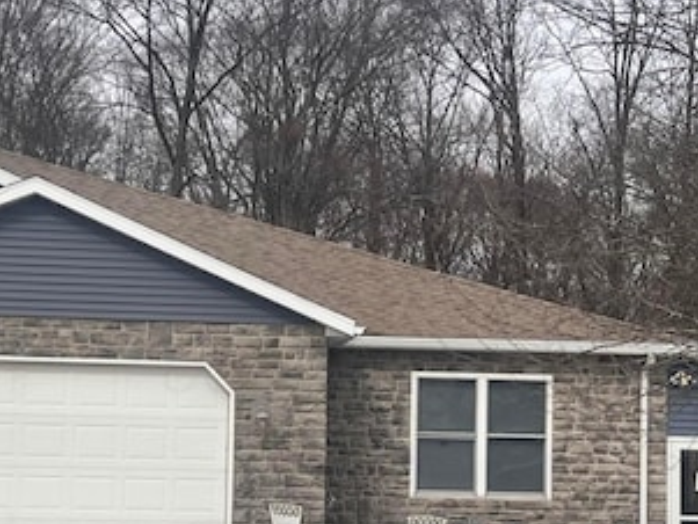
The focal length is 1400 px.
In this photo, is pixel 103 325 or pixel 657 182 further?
pixel 103 325

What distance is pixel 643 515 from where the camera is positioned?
16.7m

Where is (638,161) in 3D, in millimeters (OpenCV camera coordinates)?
(2891, -997, 14135)

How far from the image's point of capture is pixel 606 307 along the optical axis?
15.6m

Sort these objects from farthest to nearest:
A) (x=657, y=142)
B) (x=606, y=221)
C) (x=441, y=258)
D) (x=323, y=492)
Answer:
(x=441, y=258), (x=323, y=492), (x=657, y=142), (x=606, y=221)

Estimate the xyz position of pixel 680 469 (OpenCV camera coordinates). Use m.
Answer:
(4.06, 2.54, 17.06)

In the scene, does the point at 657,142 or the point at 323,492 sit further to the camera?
the point at 323,492

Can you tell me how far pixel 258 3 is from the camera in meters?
36.6

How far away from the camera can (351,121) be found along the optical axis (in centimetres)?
3533

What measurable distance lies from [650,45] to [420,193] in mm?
21883

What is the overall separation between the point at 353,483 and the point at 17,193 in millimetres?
5152

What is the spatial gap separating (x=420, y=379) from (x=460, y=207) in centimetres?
1556

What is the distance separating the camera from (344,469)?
650 inches

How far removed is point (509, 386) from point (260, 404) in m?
3.30

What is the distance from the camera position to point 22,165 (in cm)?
2144

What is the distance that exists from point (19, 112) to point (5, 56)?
180cm

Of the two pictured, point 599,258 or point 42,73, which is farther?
point 42,73

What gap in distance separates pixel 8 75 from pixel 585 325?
24045mm

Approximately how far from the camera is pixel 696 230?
9.85m

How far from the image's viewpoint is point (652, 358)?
54.9 ft

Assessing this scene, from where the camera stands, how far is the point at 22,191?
15327mm

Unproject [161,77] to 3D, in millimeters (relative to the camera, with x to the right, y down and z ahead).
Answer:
(-4843, -4730, 36299)

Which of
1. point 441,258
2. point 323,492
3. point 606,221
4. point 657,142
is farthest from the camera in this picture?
point 441,258
